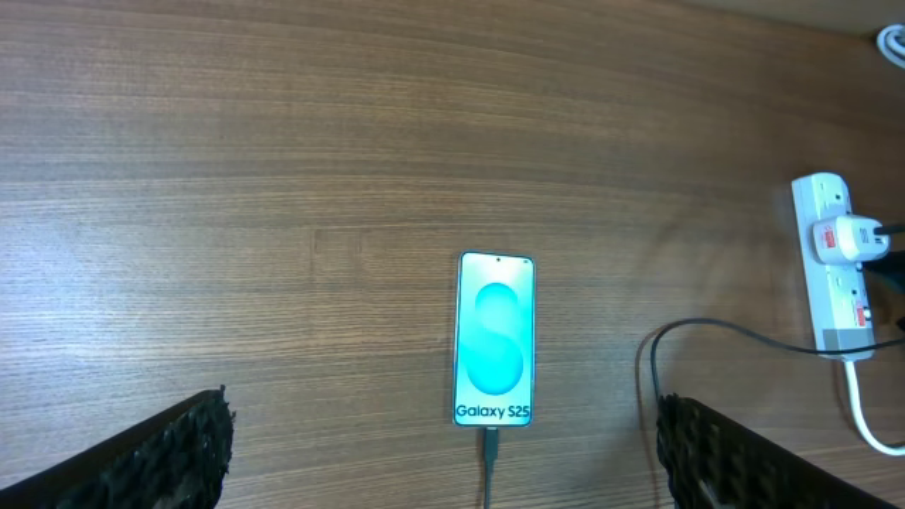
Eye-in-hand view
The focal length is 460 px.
| gripper lateral delta to the phone located at (495, 306) | Right 37 millimeters |
| depth reading for the phone located at (495, 306) | 399 millimeters |
